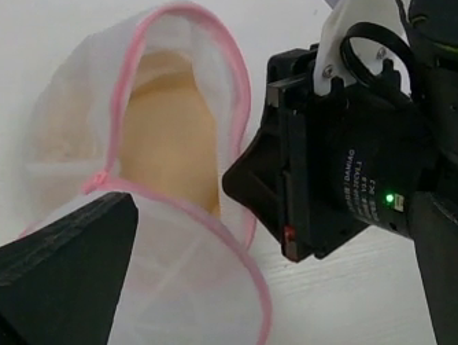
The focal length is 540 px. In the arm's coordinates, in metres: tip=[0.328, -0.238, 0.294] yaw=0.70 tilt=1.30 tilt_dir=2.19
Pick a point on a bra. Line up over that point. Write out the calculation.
Bra: at (173, 136)
Spot straight below the gripper: (198, 290)
Offset right in the image: about -0.021 m
Offset up in the image: about 0.108 m
Image right, in the arm's axes = (cos(yaw), sin(yaw)) = (cos(0.70), sin(0.70)) = (0.765, 0.644)
Image up, in the arm's axes = (-sin(yaw), cos(yaw)) = (-0.644, 0.765)
Move = offset right * image right + offset up * image up = -0.021 * (0.765, 0.644) + 0.108 * (-0.644, 0.765) = (-0.086, 0.069) m
Goal = tip + move = (0.328, -0.238) + (-0.086, 0.069) = (0.242, -0.169) m
Distance to move = sqrt((-0.086)^2 + 0.069^2) = 0.110 m
Lined up before the move (within 0.02 m)? 0.110 >= 0.02, so no
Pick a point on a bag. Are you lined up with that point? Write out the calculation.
Bag: at (173, 287)
Spot straight below the gripper: (198, 290)
Offset right in the image: about -0.015 m
Offset up in the image: about 0.002 m
Image right, in the arm's axes = (cos(yaw), sin(yaw)) = (cos(0.70), sin(0.70)) = (0.765, 0.644)
Image up, in the arm's axes = (-sin(yaw), cos(yaw)) = (-0.644, 0.765)
Move = offset right * image right + offset up * image up = -0.015 * (0.765, 0.644) + 0.002 * (-0.644, 0.765) = (-0.013, -0.008) m
Goal = tip + move = (0.328, -0.238) + (-0.013, -0.008) = (0.315, -0.246) m
Distance to move = sqrt((-0.013)^2 + (-0.008)^2) = 0.015 m
Lined up (within 0.02 m)? 0.015 < 0.02, so yes
